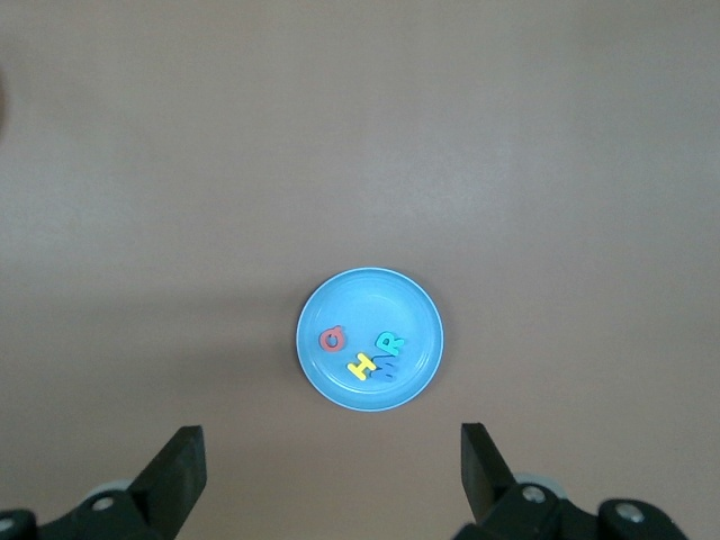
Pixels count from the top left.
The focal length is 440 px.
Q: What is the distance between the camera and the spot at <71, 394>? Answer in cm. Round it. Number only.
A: 62
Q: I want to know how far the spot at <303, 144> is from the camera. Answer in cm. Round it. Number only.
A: 59
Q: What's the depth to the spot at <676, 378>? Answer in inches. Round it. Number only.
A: 24
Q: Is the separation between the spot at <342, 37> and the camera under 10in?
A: No
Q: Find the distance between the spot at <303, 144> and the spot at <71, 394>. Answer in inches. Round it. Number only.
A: 19
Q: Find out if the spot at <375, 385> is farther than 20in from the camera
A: Yes
